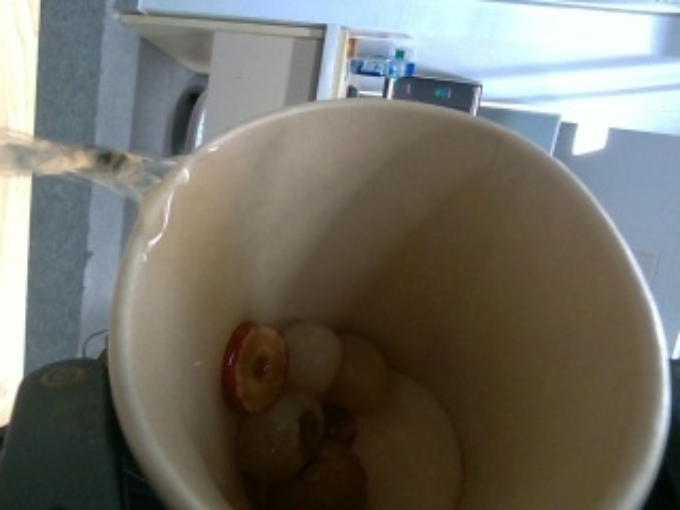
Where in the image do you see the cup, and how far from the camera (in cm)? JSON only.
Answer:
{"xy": [457, 264], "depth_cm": 11.7}

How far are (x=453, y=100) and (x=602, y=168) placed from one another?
1.085 m

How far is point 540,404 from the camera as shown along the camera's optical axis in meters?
0.089

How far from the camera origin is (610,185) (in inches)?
93.77

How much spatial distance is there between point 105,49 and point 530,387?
1.622m

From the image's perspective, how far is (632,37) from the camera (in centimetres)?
131.4

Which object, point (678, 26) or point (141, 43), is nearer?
point (678, 26)

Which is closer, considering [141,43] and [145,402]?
[145,402]

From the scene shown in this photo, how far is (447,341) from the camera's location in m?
0.132

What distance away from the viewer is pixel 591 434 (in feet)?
0.232

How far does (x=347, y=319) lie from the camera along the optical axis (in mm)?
150

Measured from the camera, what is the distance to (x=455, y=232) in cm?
11.3

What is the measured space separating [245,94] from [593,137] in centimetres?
179.8

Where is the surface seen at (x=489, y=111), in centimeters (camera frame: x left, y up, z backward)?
(-64.5, 62.2, -203.9)

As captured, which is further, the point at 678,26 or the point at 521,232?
the point at 678,26

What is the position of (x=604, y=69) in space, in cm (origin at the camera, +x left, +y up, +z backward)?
(-80.6, 56.9, -145.6)

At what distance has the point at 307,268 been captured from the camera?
0.126 metres

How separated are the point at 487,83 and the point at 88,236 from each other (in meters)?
1.488
